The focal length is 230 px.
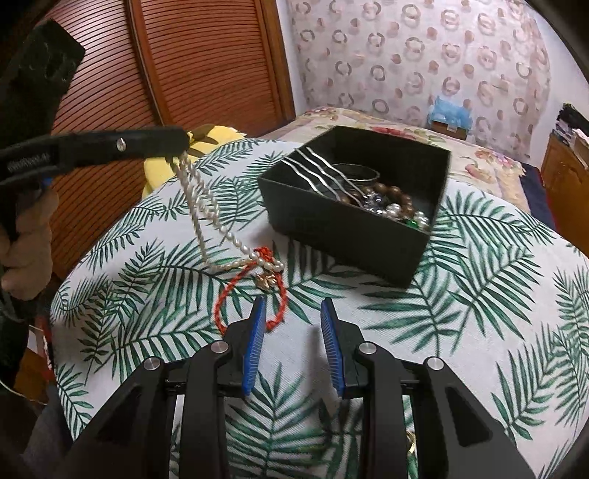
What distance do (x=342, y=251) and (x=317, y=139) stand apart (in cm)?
11.7

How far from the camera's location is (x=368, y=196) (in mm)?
178

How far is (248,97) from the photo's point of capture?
955 mm

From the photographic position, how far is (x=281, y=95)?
1.130m

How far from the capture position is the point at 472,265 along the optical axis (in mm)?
142

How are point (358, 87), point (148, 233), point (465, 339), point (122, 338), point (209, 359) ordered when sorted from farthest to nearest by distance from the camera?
point (358, 87)
point (148, 233)
point (122, 338)
point (465, 339)
point (209, 359)

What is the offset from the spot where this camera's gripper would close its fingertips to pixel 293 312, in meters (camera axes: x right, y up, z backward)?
(-0.001, -0.006, -0.020)

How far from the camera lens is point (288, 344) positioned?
0.442 feet

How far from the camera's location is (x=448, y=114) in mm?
1231

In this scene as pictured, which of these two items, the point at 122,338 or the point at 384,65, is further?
the point at 384,65

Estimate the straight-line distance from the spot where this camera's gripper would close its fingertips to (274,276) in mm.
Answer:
47

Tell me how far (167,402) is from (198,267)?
151 millimetres

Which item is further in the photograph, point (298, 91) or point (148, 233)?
point (298, 91)

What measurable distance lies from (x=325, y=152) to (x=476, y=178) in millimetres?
851

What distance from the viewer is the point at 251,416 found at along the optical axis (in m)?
0.106

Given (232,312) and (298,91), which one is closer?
(232,312)

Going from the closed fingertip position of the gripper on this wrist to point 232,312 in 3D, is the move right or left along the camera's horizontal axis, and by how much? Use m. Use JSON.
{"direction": "left", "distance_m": 0.045}

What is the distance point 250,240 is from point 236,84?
1052 mm

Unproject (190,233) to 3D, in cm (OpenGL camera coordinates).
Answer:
(-11.0, 1.7, -22.7)

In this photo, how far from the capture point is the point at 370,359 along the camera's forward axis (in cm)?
7.0

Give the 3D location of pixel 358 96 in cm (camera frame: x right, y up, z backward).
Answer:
(57.8, 134.8, -162.9)

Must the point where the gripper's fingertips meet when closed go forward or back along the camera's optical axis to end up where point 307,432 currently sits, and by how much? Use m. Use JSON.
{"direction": "back", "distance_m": 0.034}

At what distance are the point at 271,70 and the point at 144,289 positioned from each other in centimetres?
130.5

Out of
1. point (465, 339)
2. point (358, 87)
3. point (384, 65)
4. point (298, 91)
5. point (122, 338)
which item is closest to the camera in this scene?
point (465, 339)

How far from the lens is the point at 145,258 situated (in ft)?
0.698

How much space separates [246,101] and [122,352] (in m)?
1.173

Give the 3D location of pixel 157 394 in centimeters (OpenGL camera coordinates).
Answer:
(-3.9, -4.2, -4.7)
